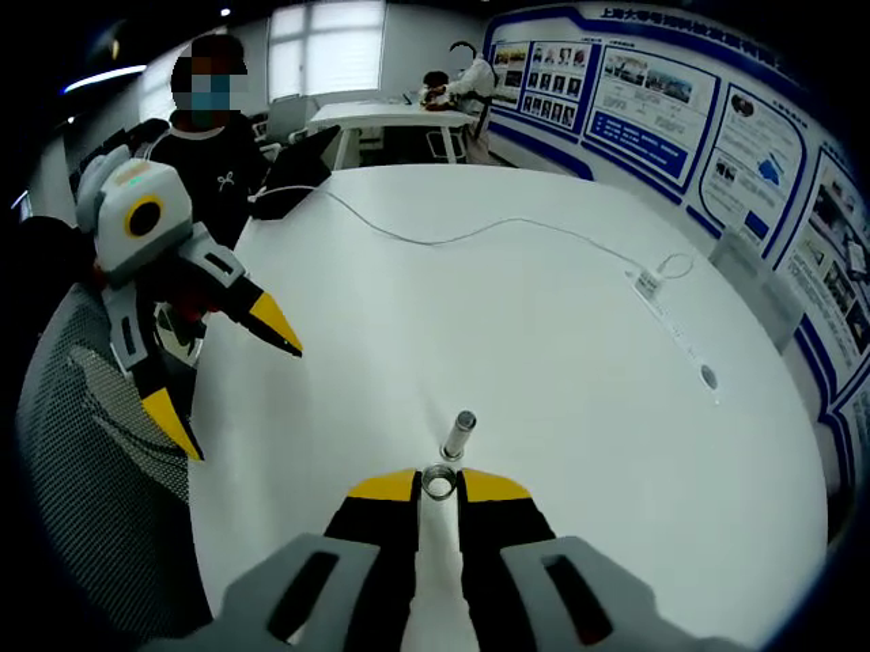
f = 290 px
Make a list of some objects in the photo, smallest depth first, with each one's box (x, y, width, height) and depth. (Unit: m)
1. silver metal cylinder: [440, 410, 37, 52]; 0.179 m
2. white table: [190, 166, 636, 485]; 0.235 m
3. white power strip: [625, 270, 94, 135]; 0.343 m
4. black laptop: [253, 126, 87, 94]; 0.397 m
5. white table: [309, 102, 165, 69]; 1.372 m

